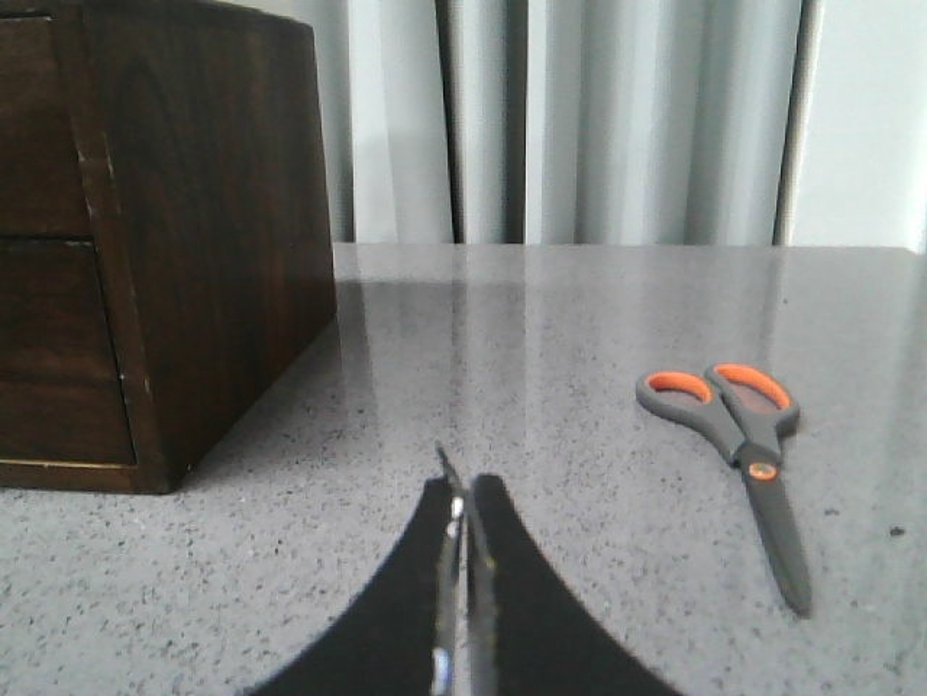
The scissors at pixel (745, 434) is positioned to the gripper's right.
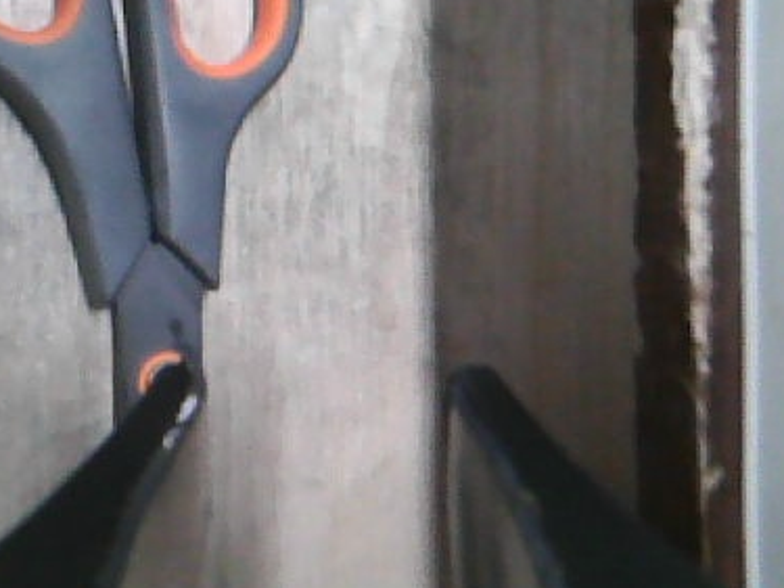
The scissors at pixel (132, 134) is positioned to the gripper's left.
